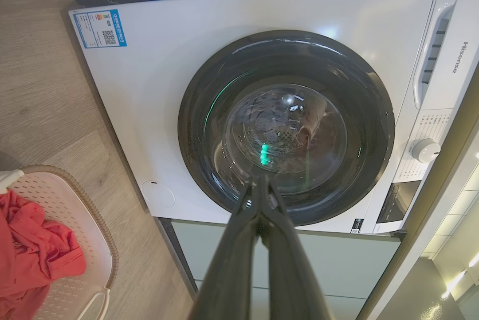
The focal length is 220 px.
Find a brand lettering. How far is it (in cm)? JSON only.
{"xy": [464, 47], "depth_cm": 37.2}
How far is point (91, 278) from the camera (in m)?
0.411
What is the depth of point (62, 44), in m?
0.452
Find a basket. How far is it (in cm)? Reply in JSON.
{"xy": [40, 182], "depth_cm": 33.7}
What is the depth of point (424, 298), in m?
1.228
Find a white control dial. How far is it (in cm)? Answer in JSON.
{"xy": [426, 149], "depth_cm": 46.6}
